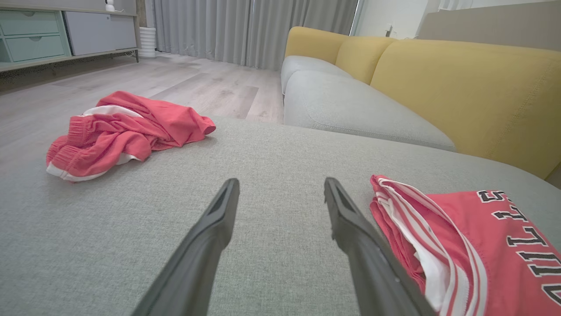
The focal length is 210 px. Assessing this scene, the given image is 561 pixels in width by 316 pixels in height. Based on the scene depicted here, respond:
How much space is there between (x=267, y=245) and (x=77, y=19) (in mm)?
2451

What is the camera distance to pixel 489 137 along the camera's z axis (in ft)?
2.203

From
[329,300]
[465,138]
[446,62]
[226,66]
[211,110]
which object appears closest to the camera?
[329,300]

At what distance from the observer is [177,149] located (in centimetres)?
32.1

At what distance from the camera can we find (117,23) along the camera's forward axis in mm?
2033

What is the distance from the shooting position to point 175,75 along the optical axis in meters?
2.232

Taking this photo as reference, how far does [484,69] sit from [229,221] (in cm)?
103.8

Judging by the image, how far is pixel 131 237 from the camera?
0.640 ft

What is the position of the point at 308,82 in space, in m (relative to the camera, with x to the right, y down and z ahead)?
(0.147, -0.451, 1.134)

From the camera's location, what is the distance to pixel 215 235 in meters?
0.076

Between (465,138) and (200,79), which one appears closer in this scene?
(465,138)

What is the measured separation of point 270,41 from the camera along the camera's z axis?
335.8cm

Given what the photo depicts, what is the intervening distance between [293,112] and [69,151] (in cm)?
82.4

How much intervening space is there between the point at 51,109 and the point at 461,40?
2.419 meters

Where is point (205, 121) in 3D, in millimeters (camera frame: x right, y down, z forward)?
(-120, -73, 338)

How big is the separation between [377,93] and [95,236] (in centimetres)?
124.5

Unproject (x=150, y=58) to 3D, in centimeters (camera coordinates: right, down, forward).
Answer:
(-173.6, -145.7, 279.2)

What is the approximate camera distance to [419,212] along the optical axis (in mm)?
237

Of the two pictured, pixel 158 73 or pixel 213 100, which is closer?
pixel 213 100

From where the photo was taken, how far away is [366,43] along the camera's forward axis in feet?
5.835

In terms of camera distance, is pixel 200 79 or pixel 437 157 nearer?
pixel 437 157

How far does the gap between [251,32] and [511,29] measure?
10.432 ft

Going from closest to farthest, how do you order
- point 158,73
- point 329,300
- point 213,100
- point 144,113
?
point 329,300 → point 144,113 → point 213,100 → point 158,73
